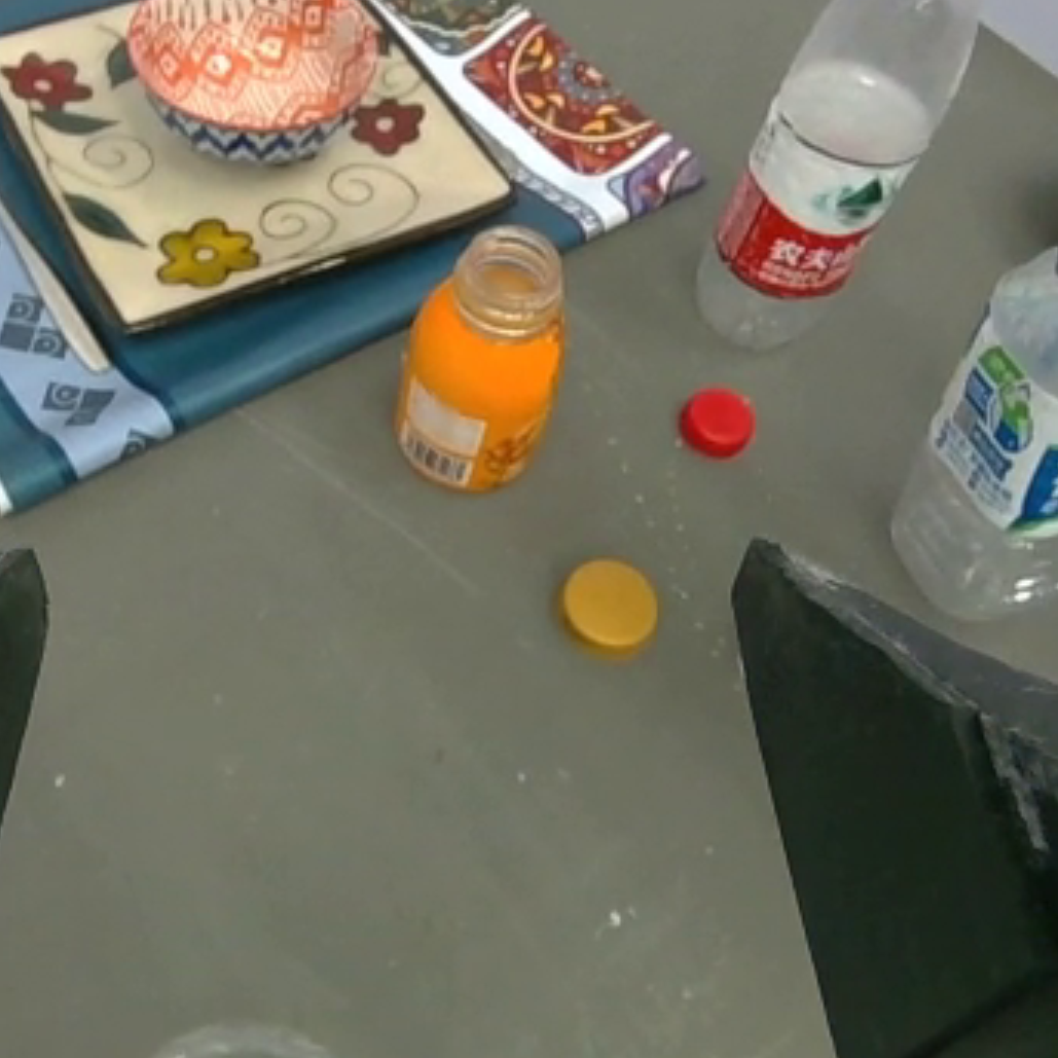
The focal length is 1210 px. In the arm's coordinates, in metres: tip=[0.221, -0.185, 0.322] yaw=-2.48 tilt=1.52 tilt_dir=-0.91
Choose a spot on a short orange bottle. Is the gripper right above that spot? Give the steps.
Short orange bottle: at (479, 371)
Where the gripper would land: (293, 1040)
Error right in the image ≈ 0.055 m
Error up in the image ≈ 0.214 m
Image right, in the arm's axes = (cos(yaw), sin(yaw)) = (cos(-2.48), sin(-2.48)) = (-0.789, -0.614)
Image up, in the arm's axes = (-sin(yaw), cos(yaw)) = (0.614, -0.789)
Move = error right × image right + error up × image up = 0.055 × (-0.789, -0.614) + 0.214 × (0.614, -0.789) = (0.088, -0.203) m
Target = tip + move = (0.221, -0.185) + (0.088, -0.203) = (0.309, -0.388) m
Length of the move = √(0.088² + (-0.203)²) = 0.221 m
Lined up (within 0.02 m)? 0.221 ≥ 0.02, so no
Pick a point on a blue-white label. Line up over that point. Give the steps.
Blue-white label: at (1050, 467)
Where the gripper would land: (293, 1040)
Error right in the image ≈ 0.249 m
Error up in the image ≈ 0.166 m
Image right, in the arm's axes = (cos(yaw), sin(yaw)) = (cos(-2.48), sin(-2.48)) = (-0.789, -0.614)
Image up, in the arm's axes = (-sin(yaw), cos(yaw)) = (0.614, -0.789)
Move = error right × image right + error up × image up = 0.249 × (-0.789, -0.614) + 0.166 × (0.614, -0.789) = (-0.095, -0.284) m
Target = tip + move = (0.221, -0.185) + (-0.095, -0.284) = (0.126, -0.469) m
Length of the move = √((-0.095)² + (-0.284)²) = 0.299 m
Already lined up (within 0.02 m)? 0.299 ≥ 0.02, so no
